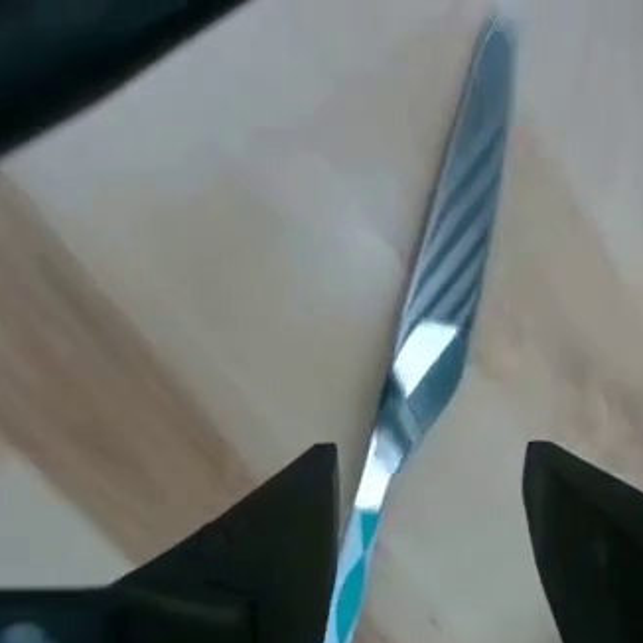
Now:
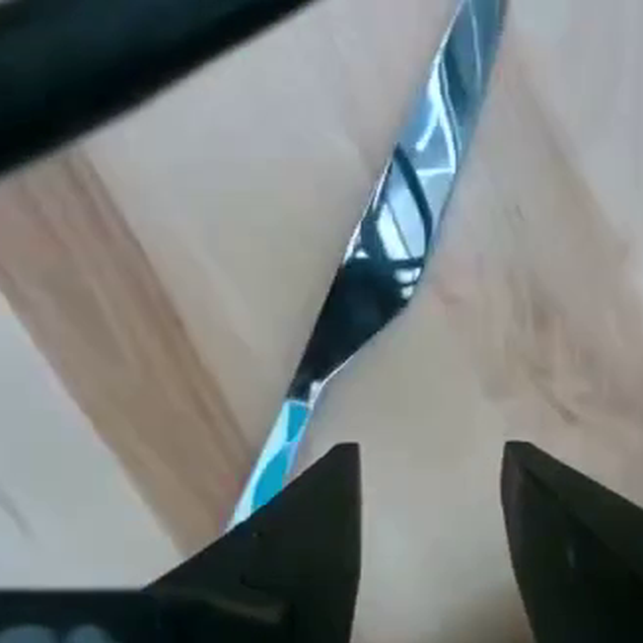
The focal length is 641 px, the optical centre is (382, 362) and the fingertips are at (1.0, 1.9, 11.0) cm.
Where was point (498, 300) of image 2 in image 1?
[537, 366]
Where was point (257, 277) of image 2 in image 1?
[304, 392]
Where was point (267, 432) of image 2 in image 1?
[341, 545]
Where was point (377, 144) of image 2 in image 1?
[405, 234]
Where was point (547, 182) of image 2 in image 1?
[568, 242]
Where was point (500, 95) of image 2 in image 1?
[514, 166]
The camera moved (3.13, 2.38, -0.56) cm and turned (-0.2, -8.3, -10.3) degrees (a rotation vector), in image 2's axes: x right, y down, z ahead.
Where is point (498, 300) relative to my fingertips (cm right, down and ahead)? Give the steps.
Match in image 1: (537, 366)
Lens distortion: small
Corrected for the turn = (537, 366) rotated by (0.2, 8.3, 10.3) degrees = (636, 401)
Shift in x = 636 - 498 = 138 px
Pixels from centre = 636 - 382 = 254 px
Depth = (focal length * move right - pixels from centre * move ahead) / shift = (641 * 3.13 - 254 * (-0.56)) / 138 = (2006.33 - (-142.24)) / 138 = 2148.57 / 138 = 15.6 cm
Right of the camera = (x - centre x) * depth / focal length = (498 - 382) * 15.6 / 641 = 2.8 cm
Down from the camera = (y - centre y) * depth / focal length = (300 - 362) * 15.6 / 641 = -1.5 cm
Offset = (right, down, depth) - fingertips = (2.8, -1.5, 15.6) - (1.0, 1.9, 11.0) = (1.8, -3.4, 4.6) cm
Between the fingers? no
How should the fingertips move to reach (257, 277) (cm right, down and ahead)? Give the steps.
Match in image 1: (304, 392)
Lens distortion: small
Corrected for the turn = (304, 392) rotated by (0.2, 8.3, 10.3) degrees = (393, 384)
Shift in x = 393 - 257 = 136 px
Pixels from centre = 393 - 382 = 11 px
Depth = (focal length * move right - pixels from centre * move ahead) / shift = (641 * 3.13 - 11 * (-0.56)) / 136 = (2006.33 - (-6.16)) / 136 = 2012.49 / 136 = 14.8 cm
Right of the camera = (x - centre x) * depth / focal length = (257 - 382) * 14.8 / 641 = -2.9 cm
Down from the camera = (y - centre y) * depth / focal length = (277 - 362) * 14.8 / 641 = -2.0 cm
Offset = (right, down, depth) - fingertips = (-2.9, -2.0, 14.8) - (1.0, 1.9, 11.0) = (-3.9, -3.9, 3.8) cm
Between the fingers? no
